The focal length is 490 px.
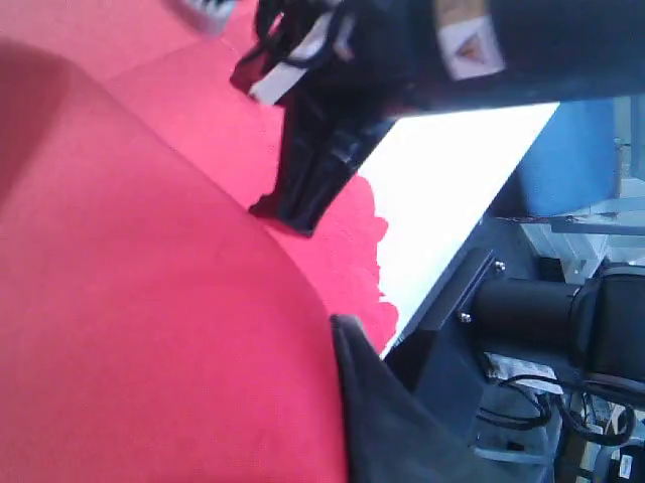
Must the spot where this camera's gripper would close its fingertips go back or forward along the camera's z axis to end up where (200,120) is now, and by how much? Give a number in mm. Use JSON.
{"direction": "forward", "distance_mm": 183}

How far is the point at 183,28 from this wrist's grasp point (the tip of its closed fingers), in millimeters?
242

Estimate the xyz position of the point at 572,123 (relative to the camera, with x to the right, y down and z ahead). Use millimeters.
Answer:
(655, -249, 1301)

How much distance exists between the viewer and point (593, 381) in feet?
1.181

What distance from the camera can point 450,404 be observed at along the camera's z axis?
0.466m

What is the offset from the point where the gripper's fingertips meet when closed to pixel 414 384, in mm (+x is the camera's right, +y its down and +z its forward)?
(81, 114, 318)

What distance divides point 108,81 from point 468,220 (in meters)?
0.351

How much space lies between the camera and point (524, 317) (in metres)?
0.416

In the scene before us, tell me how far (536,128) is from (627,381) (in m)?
0.329

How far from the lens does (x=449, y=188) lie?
18.59 inches

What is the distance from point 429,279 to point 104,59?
31.6 cm

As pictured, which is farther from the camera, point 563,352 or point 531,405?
point 531,405

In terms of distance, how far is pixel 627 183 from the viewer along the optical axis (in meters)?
1.534

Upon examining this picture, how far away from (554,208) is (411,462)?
1.364m

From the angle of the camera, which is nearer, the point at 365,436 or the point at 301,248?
the point at 365,436

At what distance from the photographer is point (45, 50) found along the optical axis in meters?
0.244

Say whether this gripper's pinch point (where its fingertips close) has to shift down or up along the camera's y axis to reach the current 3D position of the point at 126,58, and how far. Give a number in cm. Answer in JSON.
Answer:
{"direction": "up", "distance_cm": 11.9}

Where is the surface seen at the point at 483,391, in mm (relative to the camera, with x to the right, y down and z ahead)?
(156, 166, 481)

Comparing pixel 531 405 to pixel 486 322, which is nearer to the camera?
pixel 486 322

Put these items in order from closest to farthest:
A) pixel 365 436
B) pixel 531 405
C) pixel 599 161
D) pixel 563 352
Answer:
pixel 365 436 < pixel 563 352 < pixel 531 405 < pixel 599 161

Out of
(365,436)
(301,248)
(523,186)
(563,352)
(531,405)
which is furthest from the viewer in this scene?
(523,186)

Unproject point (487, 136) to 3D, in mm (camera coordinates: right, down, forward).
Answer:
(172, -86, 516)

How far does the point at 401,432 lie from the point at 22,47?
25.2 cm

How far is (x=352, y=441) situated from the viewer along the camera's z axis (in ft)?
0.222

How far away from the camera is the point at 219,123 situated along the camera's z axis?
1.021ft

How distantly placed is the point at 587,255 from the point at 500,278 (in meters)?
1.512

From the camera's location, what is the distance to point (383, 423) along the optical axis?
0.241ft
